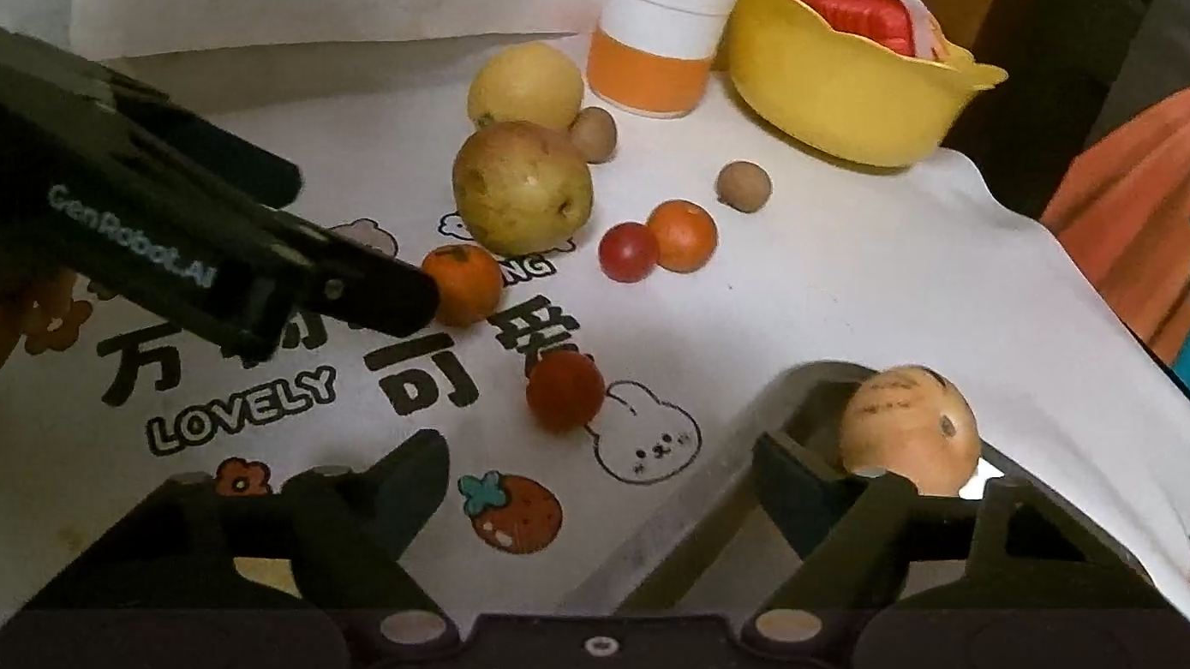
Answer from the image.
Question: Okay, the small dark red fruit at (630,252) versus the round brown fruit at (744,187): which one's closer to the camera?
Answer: the small dark red fruit

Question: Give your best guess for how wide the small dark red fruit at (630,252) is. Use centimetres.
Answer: 2.4 centimetres

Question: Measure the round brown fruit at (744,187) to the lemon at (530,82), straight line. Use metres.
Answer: 0.122 metres

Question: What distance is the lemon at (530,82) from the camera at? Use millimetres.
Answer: 295 millimetres

